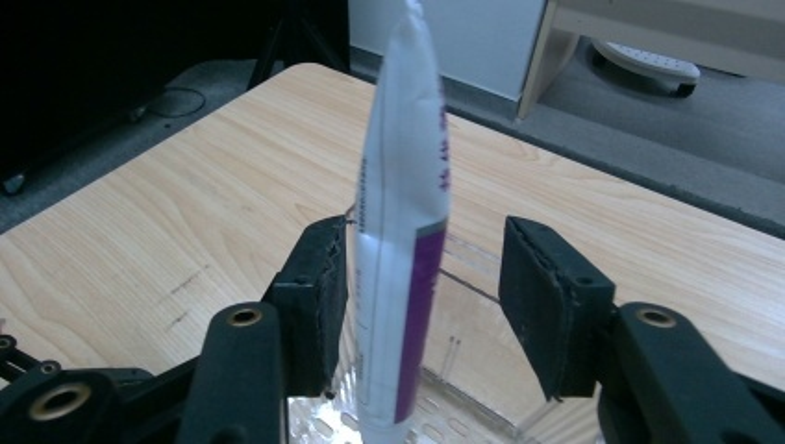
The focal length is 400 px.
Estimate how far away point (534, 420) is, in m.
0.217
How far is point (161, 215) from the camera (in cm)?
31.2
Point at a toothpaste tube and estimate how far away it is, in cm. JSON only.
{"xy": [402, 208], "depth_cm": 13.7}
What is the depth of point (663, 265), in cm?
28.5
